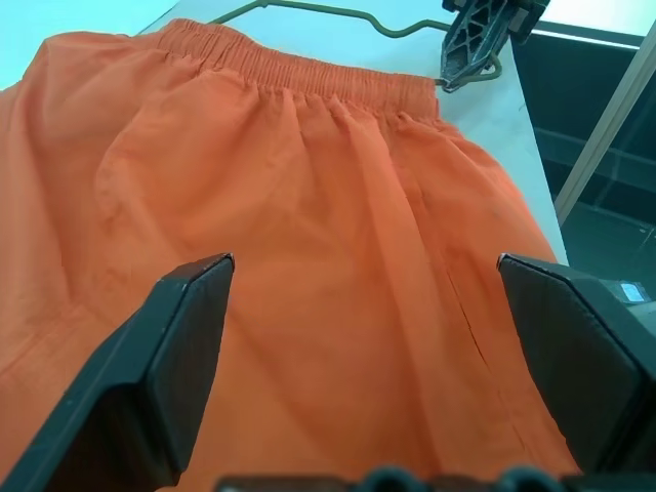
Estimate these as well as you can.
what depth is point (317, 167) at
[inches] No need to be exact. Digits only.
Answer:
8
what depth is point (367, 441) at
[inches] No need to be exact. Digits only.
Answer:
5
what depth is point (289, 64) at
[inches] No need to be exact. Digits only.
Answer:
9
what depth is point (75, 247) at
[inches] No need to be exact. Digits only.
Answer:
7
what depth is point (15, 236) at
[inches] No need to be exact. Digits only.
Answer:
6
